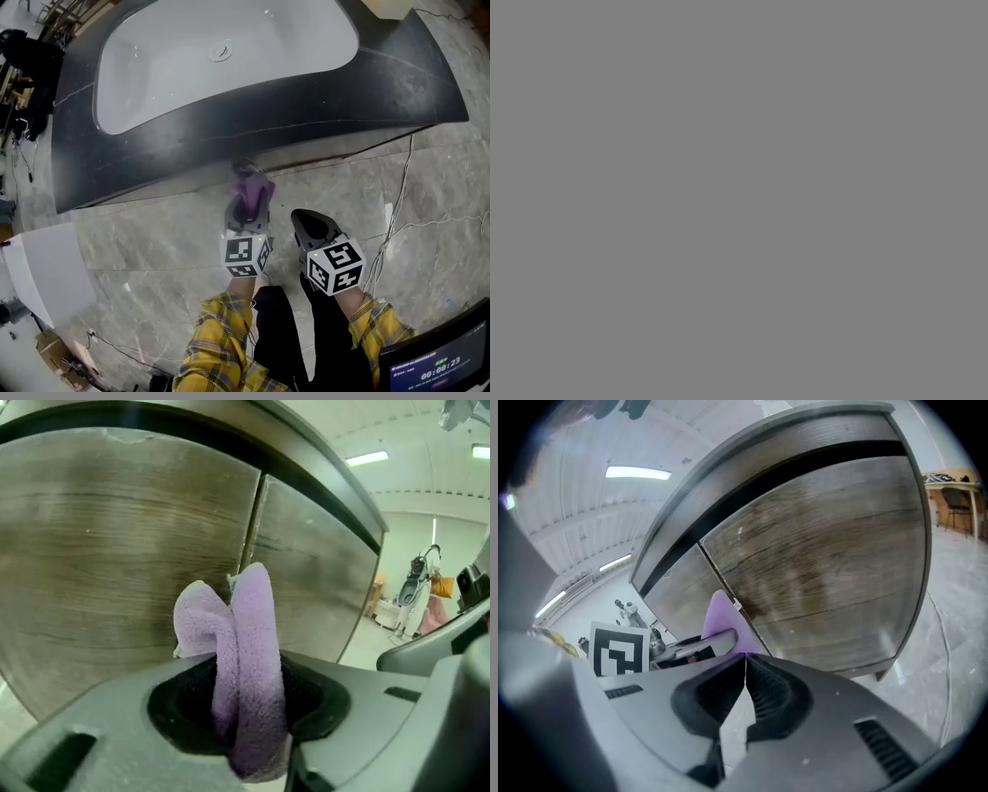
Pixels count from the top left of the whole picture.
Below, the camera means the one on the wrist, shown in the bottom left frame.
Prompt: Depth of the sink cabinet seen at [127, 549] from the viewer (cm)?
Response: 8.8 cm

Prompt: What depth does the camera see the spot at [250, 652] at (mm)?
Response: 80 mm

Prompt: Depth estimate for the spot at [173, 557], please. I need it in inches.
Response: 4.2 in

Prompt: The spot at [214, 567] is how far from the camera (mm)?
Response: 126 mm

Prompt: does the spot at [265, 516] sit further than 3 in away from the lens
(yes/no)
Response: yes

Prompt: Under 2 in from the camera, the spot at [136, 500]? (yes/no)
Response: no

